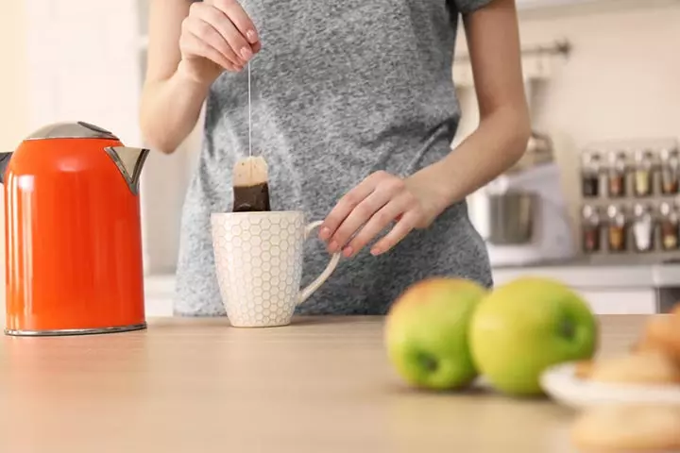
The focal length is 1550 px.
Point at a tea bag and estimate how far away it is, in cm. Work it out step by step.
Pixel: (251, 185)
Endpoints: (250, 211), (251, 157)
Apparent span = √((251 − 250)² + (211 − 157)²) = 54 px
Real span ≈ 5.0 cm
Depth = focal length × real span / apparent span = 1550 × 5.0 / 54 = 143.5 cm
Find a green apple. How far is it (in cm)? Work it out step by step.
Pixel: (530, 333)
Endpoints: (474, 360), (587, 305)
Apparent span = √((587 − 474)² + (360 − 305)²) = 126 px
Real span ≈ 7.8 cm
Depth = focal length × real span / apparent span = 1550 × 7.8 / 126 = 96.0 cm
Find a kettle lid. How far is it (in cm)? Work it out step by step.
Pixel: (71, 131)
Endpoints: (25, 138), (117, 137)
Apparent span = √((117 − 25)² + (138 − 137)²) = 92 px
Real span ≈ 8.5 cm
Depth = focal length × real span / apparent span = 1550 × 8.5 / 92 = 143.2 cm
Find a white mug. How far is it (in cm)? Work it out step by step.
Pixel: (263, 265)
Endpoints: (257, 212), (268, 326)
Apparent span = √((268 − 257)² + (326 − 212)²) = 115 px
Real span ≈ 10.3 cm
Depth = focal length × real span / apparent span = 1550 × 10.3 / 115 = 138.8 cm
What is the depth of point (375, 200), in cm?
142.9
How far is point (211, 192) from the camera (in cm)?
165.3
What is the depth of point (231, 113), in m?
1.642
